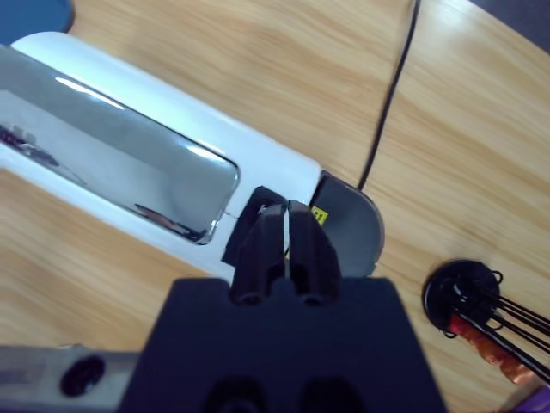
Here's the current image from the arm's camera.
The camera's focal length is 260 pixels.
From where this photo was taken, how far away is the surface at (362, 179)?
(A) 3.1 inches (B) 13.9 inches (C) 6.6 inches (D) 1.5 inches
(B)
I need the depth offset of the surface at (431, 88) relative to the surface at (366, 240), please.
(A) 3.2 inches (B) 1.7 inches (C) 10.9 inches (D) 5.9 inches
(D)
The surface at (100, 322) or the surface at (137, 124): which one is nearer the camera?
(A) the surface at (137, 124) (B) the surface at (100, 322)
(A)
